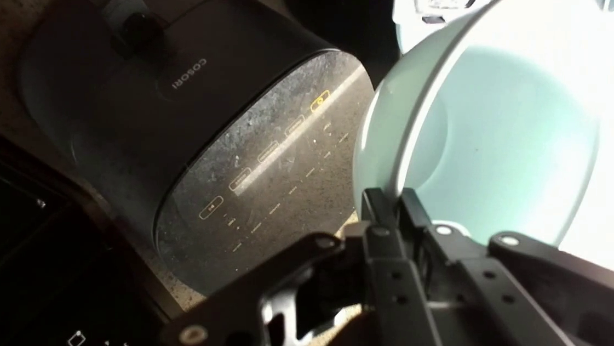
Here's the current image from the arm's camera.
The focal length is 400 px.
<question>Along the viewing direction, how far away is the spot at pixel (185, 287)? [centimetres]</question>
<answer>It's roughly 56.2cm from the lens.</answer>
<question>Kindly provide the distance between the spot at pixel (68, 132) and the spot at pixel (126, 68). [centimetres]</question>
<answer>About 7.9cm apart.</answer>
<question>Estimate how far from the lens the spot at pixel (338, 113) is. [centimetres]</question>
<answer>I'd estimate 38.5cm.</answer>
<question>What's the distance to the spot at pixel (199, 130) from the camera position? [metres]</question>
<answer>It's about 0.300m away.</answer>
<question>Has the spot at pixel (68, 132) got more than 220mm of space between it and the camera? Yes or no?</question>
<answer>yes</answer>
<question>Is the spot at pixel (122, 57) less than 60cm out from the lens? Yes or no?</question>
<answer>yes</answer>
